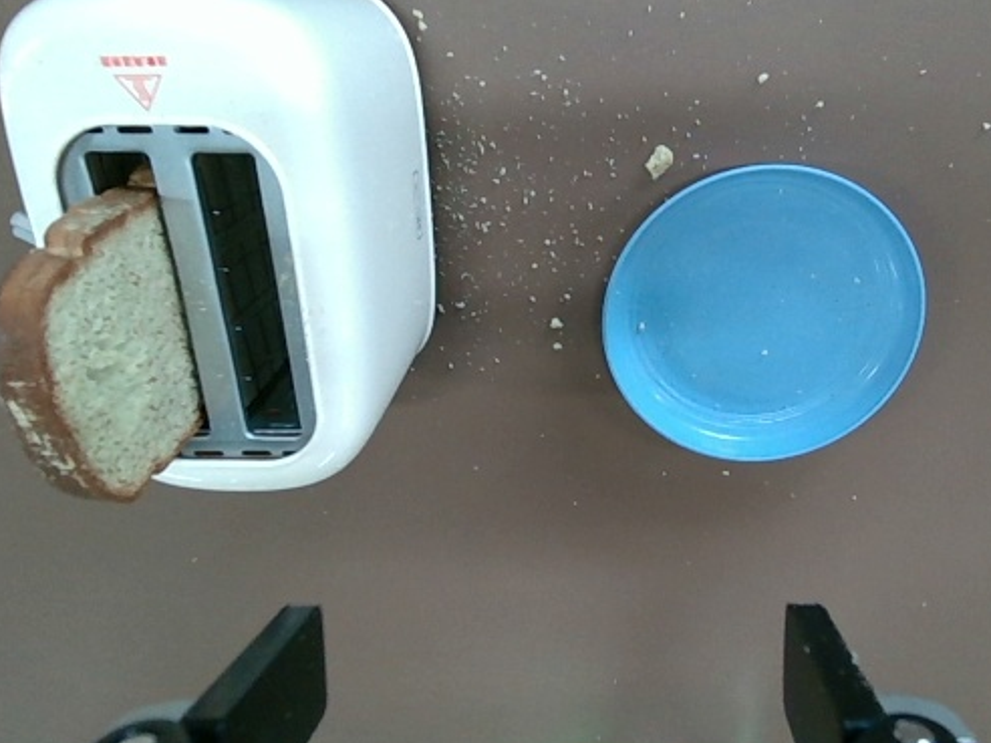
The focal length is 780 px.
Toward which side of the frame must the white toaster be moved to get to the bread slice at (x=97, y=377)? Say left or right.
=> Left
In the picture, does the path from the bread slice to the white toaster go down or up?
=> Up
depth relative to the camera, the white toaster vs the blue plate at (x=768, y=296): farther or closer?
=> Closer
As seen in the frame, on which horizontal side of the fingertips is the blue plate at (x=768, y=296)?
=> Right
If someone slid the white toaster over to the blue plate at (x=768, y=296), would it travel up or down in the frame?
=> Down
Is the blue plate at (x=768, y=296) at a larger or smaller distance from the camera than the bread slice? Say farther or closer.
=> Farther
